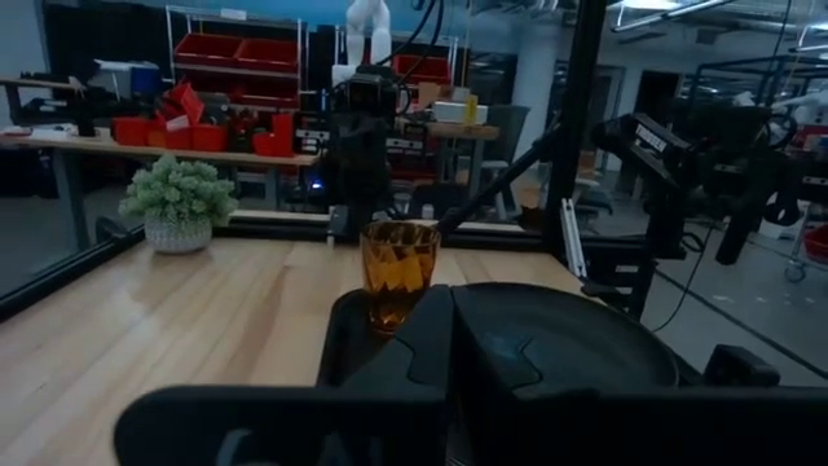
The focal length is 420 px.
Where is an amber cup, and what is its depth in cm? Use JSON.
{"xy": [395, 246], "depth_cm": 42.9}
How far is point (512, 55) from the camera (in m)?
4.66
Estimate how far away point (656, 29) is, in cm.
473.4
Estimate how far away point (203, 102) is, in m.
2.28
